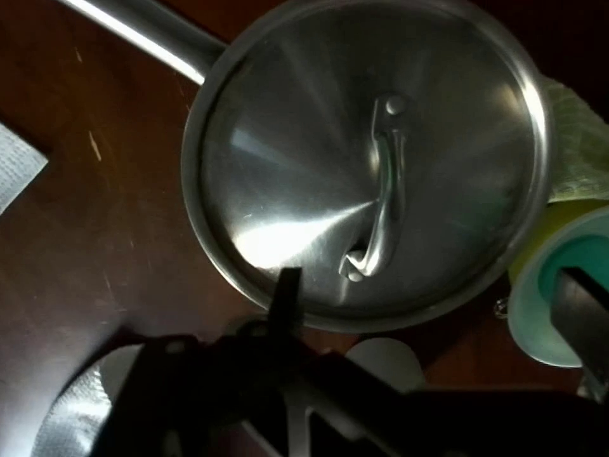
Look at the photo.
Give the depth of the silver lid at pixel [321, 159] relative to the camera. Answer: about 20.3 centimetres
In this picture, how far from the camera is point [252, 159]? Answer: about 20.8 centimetres
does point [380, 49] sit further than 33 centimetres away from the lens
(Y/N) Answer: N
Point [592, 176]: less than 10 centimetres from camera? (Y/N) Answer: N
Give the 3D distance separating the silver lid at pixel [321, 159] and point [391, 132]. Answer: about 3.2 centimetres
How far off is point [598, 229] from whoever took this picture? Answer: about 30.6 centimetres
